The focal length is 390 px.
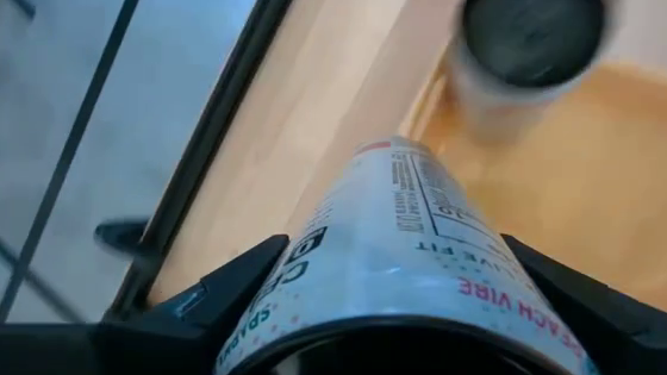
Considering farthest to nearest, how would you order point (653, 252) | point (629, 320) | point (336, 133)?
point (336, 133) > point (653, 252) > point (629, 320)

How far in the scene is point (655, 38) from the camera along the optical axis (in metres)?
0.260

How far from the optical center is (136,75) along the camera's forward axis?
1.523 meters

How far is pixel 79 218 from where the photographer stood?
1.605m

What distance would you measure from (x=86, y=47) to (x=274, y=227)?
5.673 feet

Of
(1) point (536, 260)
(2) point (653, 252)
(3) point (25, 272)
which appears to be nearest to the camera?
(1) point (536, 260)

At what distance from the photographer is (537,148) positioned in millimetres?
282

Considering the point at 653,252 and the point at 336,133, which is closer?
the point at 653,252

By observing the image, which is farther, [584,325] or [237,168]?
[237,168]

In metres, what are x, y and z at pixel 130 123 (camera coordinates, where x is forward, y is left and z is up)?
(1.525, 0.804, 0.255)

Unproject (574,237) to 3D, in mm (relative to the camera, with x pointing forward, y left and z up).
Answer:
(270, -171, -36)

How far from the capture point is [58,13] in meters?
1.683

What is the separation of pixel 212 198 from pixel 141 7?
1506 millimetres

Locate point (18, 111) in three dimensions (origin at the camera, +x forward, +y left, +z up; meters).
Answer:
(1.751, 1.436, 0.347)

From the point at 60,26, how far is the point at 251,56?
183.5 centimetres

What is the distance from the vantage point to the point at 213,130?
0.359 metres

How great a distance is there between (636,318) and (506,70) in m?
0.111

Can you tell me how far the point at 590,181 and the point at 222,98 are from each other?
305 mm

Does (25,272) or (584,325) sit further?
(25,272)

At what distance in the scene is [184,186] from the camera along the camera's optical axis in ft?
1.212

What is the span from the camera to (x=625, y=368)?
0.056 metres

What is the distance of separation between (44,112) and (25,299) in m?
0.832

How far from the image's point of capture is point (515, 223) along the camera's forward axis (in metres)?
0.283
